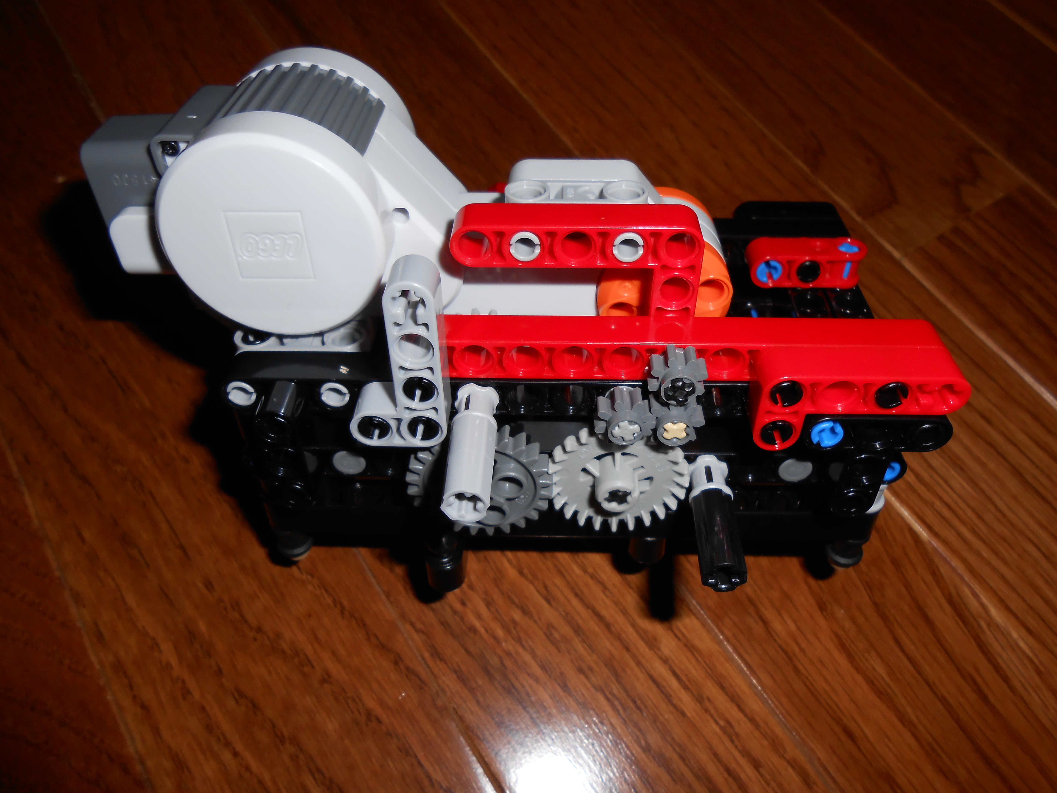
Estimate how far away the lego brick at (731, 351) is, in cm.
13.0
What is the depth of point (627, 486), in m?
0.136
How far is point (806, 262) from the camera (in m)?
0.161
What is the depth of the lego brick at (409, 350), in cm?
12.3
